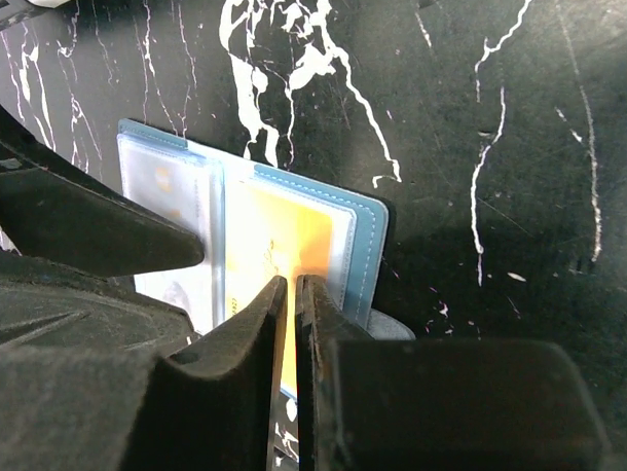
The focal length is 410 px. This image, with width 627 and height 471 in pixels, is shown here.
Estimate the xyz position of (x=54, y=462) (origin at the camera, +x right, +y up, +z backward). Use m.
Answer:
(-0.018, -0.016, -0.028)

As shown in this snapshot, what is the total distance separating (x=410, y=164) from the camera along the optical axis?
0.395ft

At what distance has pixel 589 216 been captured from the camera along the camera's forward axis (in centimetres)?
9.6

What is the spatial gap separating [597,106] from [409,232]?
0.058 meters

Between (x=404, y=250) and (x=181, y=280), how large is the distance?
121 millimetres

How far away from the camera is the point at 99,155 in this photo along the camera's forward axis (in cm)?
24.1

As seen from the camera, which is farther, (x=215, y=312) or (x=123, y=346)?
(x=215, y=312)

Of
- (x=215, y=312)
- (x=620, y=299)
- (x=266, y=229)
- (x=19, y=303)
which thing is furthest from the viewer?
(x=215, y=312)

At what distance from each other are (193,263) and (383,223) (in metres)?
0.096

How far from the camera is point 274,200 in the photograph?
155mm

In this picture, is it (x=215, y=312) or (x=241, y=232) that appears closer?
(x=241, y=232)

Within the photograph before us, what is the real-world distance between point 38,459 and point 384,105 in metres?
0.114

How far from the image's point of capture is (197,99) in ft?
0.559

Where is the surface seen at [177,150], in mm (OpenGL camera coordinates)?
(-61, 38, -181)

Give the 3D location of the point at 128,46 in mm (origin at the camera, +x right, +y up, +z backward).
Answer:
(-87, 89, -189)

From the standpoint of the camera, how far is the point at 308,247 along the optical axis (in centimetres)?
15.1

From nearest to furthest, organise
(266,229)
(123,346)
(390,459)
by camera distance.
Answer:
1. (390,459)
2. (123,346)
3. (266,229)

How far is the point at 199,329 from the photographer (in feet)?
0.683

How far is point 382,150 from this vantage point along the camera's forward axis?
12.5cm

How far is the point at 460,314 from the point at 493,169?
0.046m

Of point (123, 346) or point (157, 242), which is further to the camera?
point (157, 242)

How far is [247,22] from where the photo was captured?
14.2cm

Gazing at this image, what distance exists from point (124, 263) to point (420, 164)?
0.442 ft
